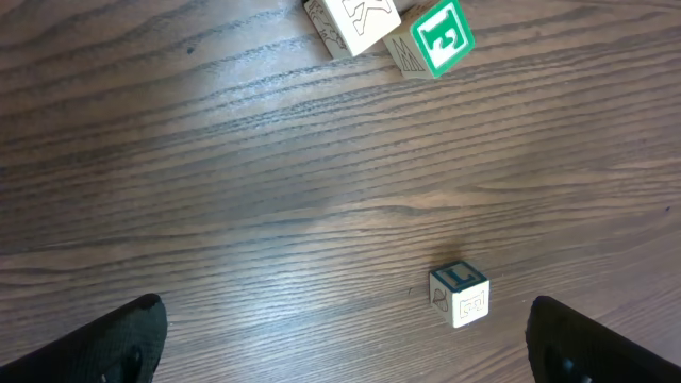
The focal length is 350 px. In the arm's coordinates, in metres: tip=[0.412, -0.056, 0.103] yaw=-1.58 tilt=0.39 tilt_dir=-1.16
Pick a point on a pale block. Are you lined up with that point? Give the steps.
Pale block: pixel (431, 42)
Where the gripper would land: (270, 196)
Error right in the picture ~ 0.076 m
Error up in the picture ~ 0.082 m
Picture right, in the arm's axes = (cos(yaw), sin(yaw)) = (cos(-1.58), sin(-1.58)) = (-0.009, -1.000)
Picture up, in the arm's axes = (-sin(yaw), cos(yaw)) = (1.000, -0.009)
Move = error right * picture right + error up * picture up = 0.076 * (-0.009, -1.000) + 0.082 * (1.000, -0.009) = (0.081, -0.077) m
Goal = tip + move = (0.412, -0.056) + (0.081, -0.077) = (0.493, -0.133) m
Distance to move = sqrt(0.081**2 + (-0.077)**2) = 0.112 m
Lined up (within 0.02 m)? 0.112 >= 0.02, so no
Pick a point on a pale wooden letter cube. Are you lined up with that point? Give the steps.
Pale wooden letter cube: pixel (460, 286)
Where the gripper would land: (270, 196)
Error right in the picture ~ 0.121 m
Error up in the picture ~ -0.069 m
Picture right, in the arm's axes = (cos(yaw), sin(yaw)) = (cos(-1.58), sin(-1.58)) = (-0.009, -1.000)
Picture up, in the arm's axes = (-sin(yaw), cos(yaw)) = (1.000, -0.009)
Move = error right * picture right + error up * picture up = 0.121 * (-0.009, -1.000) + (-0.069) * (1.000, -0.009) = (-0.070, -0.120) m
Goal = tip + move = (0.412, -0.056) + (-0.070, -0.120) = (0.342, -0.176) m
Distance to move = sqrt((-0.070)**2 + (-0.120)**2) = 0.139 m
Lined up (within 0.02 m)? 0.139 >= 0.02, so no
